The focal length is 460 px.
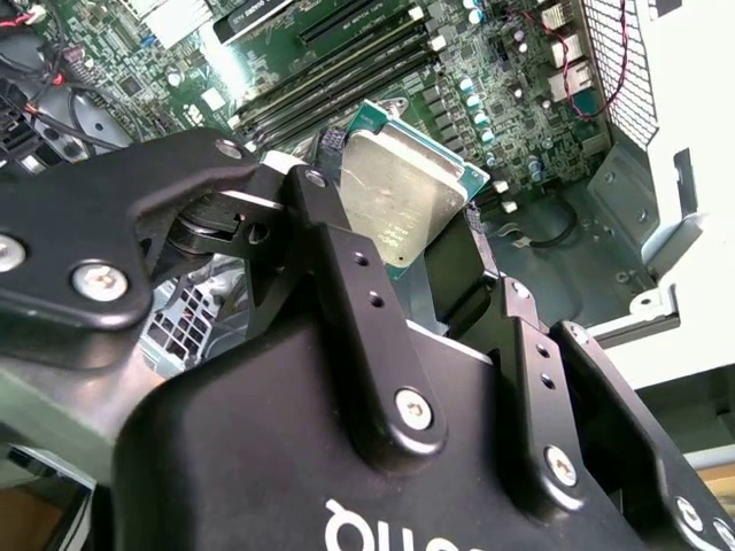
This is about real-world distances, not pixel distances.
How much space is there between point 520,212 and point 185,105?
0.873 feet

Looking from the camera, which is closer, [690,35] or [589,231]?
[690,35]

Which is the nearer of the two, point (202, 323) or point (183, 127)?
point (183, 127)

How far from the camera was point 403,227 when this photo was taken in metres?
0.16

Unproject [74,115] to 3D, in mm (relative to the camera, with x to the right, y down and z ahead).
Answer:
(-211, -115, 326)

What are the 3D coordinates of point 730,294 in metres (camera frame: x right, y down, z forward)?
(0.184, 0.010, 0.227)

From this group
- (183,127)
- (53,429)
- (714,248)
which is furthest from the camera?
(183,127)

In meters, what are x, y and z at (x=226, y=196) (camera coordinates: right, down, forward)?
(-0.030, -0.017, 0.100)

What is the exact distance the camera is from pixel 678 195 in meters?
0.21

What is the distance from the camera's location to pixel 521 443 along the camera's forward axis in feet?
0.25

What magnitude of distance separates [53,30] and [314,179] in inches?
11.77

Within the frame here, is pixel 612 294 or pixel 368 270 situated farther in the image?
pixel 612 294

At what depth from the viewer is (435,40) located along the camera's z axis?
27.5 cm

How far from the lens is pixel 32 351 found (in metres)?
0.06

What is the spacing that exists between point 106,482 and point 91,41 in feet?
1.10

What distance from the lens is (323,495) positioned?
0.06 m

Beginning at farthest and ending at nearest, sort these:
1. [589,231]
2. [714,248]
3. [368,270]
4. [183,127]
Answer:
[183,127] → [589,231] → [714,248] → [368,270]

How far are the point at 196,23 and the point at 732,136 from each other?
296 millimetres

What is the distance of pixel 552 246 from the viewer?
0.32m

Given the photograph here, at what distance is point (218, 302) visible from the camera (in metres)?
0.46

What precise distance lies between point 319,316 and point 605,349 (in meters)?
0.22

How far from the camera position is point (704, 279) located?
222mm

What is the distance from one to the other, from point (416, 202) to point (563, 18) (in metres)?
0.20
